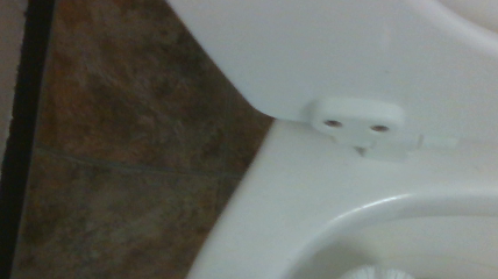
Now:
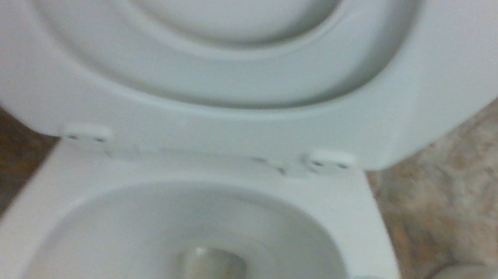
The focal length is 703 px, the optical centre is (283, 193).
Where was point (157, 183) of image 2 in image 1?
[439, 196]
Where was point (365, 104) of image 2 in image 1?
out of view
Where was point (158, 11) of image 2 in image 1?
out of view
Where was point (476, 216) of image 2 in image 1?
out of view
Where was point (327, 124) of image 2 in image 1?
out of view
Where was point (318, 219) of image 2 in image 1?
out of view
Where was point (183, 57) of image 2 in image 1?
out of view
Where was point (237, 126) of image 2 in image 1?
out of view
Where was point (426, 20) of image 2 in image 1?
out of view
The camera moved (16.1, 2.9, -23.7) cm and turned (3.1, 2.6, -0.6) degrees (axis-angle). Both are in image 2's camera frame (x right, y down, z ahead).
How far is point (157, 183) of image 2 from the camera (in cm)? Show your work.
In image 1: (439, 196)
Lens distortion: small
Without the rotation = (439, 196) rotated by (-3.1, -2.6, 0.6) degrees = (406, 235)
Parallax in x = 406 - 157 = 249 px
Pixels from centre = 406 - 283 = 123 px
Depth = (focal length * move right - pixels from centre * move ahead) / parallax = (703 * 16.1 - 123 * (-23.7)) / 249 = (11318.3 - (-2915.1)) / 249 = 14233.4 / 249 = 57.2 cm
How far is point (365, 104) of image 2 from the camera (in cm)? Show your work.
In image 1: out of view, so can't triangulate
Depth by eye ≈ 45.2 cm
